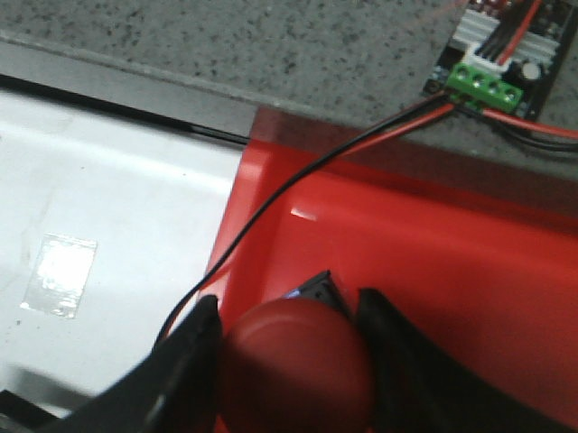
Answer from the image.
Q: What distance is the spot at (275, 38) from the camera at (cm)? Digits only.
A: 15.5
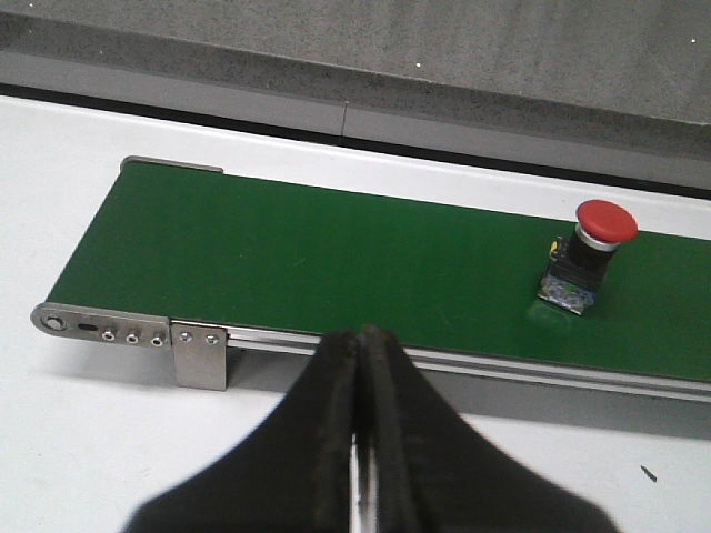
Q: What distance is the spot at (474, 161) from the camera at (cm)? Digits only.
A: 63.0
